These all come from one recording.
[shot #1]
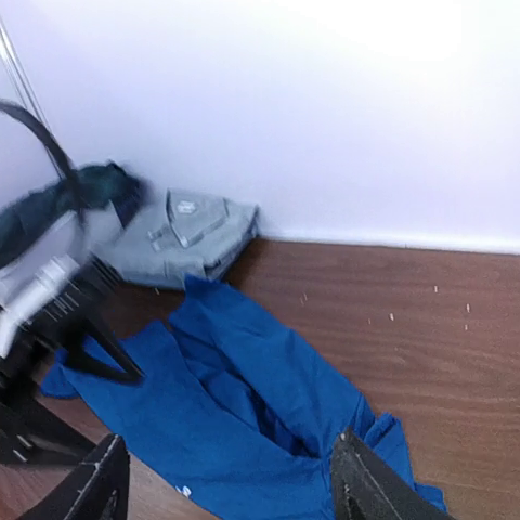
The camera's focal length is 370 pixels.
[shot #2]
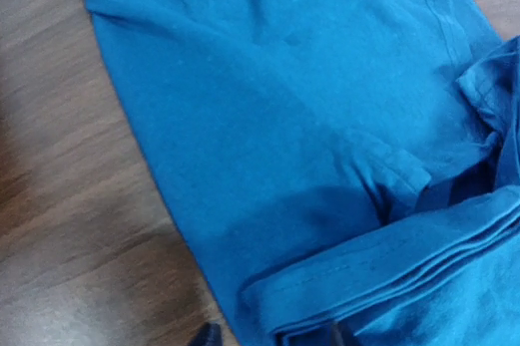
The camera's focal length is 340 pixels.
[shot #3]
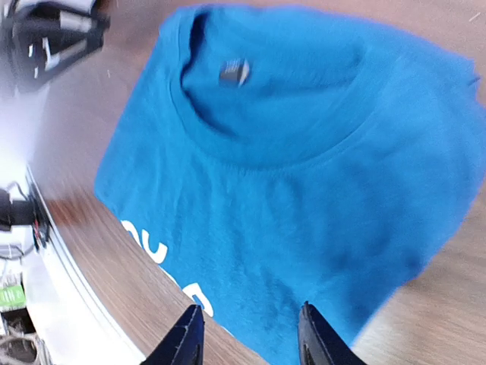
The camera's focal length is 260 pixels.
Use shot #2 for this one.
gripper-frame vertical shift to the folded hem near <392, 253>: up: 1.0 cm
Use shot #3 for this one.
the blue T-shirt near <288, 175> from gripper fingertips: 7.8 cm
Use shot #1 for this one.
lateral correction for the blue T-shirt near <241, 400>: right
